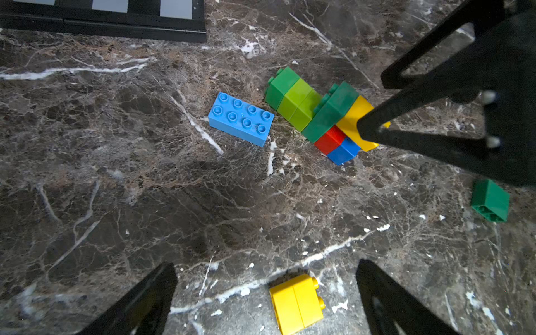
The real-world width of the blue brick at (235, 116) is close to 35 millimeters.
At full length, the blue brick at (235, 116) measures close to 62 millimeters.
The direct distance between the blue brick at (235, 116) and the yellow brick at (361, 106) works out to 121 millimeters.
